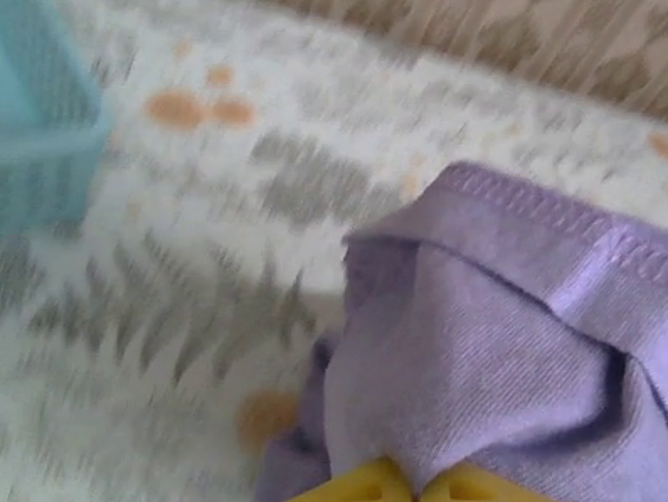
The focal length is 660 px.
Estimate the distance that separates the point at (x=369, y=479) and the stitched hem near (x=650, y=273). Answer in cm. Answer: ~5.3 centimeters
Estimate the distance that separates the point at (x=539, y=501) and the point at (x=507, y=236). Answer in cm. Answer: ~4.6 centimeters
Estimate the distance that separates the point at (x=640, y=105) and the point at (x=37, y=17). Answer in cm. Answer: ~60.7 centimeters
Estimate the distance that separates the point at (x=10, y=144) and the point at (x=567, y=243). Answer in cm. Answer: ~28.7 centimeters
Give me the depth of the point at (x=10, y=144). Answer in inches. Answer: Somewhere near 12.5 inches.
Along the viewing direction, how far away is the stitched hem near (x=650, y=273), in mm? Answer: I'd estimate 97 millimeters.
